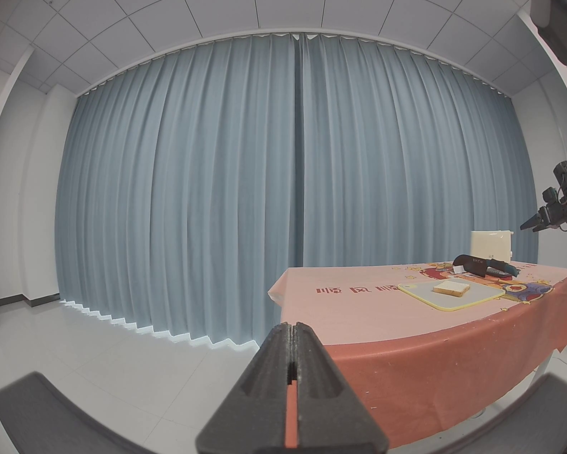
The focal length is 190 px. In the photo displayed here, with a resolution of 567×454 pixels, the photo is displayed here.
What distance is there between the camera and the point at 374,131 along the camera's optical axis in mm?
1292

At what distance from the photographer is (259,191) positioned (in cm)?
131.0

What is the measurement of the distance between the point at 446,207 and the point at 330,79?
144.7 centimetres

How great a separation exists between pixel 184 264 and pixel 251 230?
2.011ft

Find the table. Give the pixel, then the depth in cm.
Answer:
(343,300), 39.5 cm

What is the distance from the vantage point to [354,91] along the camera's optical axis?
1301 mm

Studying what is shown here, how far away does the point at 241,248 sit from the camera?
1325 millimetres

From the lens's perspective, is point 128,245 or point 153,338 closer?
point 153,338

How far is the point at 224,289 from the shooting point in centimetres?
133.8

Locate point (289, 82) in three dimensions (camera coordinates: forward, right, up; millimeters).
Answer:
(1312, 48, 1198)

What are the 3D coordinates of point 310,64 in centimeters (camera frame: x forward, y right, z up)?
(130.1, 22.8, 140.4)

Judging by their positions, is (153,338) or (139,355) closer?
(139,355)

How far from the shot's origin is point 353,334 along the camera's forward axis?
24.7cm

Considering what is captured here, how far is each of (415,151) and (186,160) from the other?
185.9cm

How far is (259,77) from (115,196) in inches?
66.62

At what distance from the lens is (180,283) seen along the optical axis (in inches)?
52.92

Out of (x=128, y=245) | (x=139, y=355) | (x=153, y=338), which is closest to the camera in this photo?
(x=139, y=355)

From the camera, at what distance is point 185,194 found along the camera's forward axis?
1355 mm
